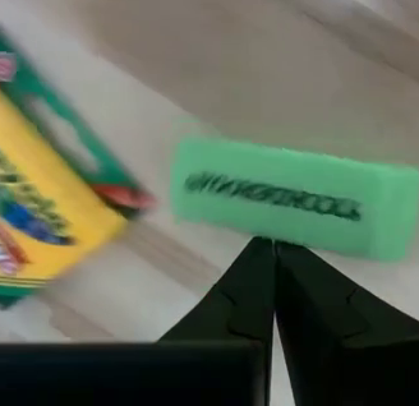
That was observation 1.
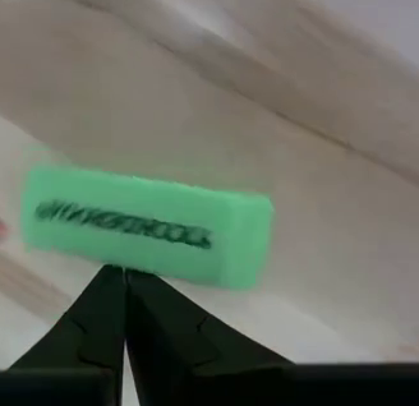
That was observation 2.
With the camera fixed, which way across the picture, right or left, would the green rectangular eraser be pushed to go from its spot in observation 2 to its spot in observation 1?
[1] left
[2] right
[2] right

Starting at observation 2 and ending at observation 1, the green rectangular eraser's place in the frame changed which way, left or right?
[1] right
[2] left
[1] right

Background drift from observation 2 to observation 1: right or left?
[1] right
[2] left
[1] right

